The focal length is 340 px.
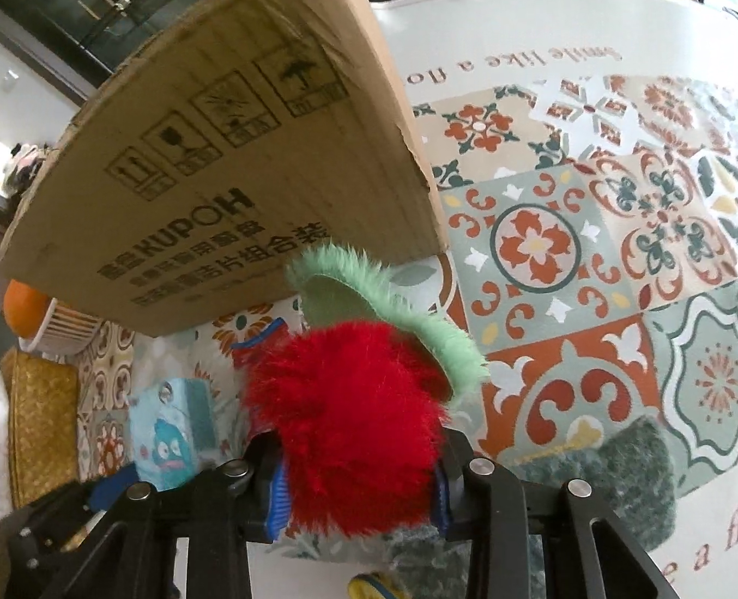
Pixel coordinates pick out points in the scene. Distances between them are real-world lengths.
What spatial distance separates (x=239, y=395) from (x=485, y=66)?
12.50 inches

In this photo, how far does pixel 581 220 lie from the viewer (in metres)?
0.156

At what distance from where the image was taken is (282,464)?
0.081m

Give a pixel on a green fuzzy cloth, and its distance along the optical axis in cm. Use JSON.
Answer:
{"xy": [603, 476], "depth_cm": 9.2}

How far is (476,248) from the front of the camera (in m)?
0.173

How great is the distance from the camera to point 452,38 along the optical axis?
0.828 ft

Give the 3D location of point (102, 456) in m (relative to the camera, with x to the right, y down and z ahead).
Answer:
(-0.264, 0.152, 0.227)

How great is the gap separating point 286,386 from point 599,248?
166 mm

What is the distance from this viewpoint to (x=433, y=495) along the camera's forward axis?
7.5 centimetres

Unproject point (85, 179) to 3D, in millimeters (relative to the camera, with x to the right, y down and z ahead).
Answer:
(-98, -44, 81)

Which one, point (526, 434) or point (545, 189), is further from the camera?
point (545, 189)

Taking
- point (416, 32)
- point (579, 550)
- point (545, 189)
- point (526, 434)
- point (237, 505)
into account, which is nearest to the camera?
point (579, 550)

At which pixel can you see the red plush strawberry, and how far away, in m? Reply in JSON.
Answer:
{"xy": [346, 433], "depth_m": 0.080}

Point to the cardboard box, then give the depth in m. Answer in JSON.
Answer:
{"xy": [221, 160], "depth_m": 0.094}

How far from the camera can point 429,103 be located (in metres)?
0.225

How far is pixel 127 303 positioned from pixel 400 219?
169mm

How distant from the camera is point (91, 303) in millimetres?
159

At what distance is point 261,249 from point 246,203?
0.033 m

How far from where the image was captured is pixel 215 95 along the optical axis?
0.071 metres
